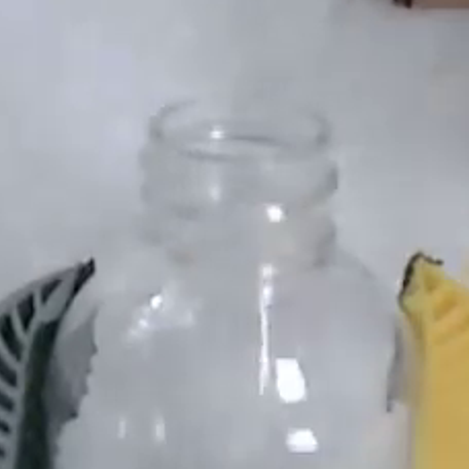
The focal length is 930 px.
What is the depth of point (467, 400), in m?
0.100
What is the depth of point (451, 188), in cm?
16.0
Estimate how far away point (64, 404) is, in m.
0.102
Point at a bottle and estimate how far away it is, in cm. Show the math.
Pixel: (231, 383)
Endpoints: (52, 370), (410, 378)
Size in pixels = sqrt((410 - 52)^2 + (378 - 370)^2) = 358 px
Physical size ≈ 4.0 cm
Depth = focal length * physical size / size in pixels = 930 * 4.0 / 358 = 10.4 cm
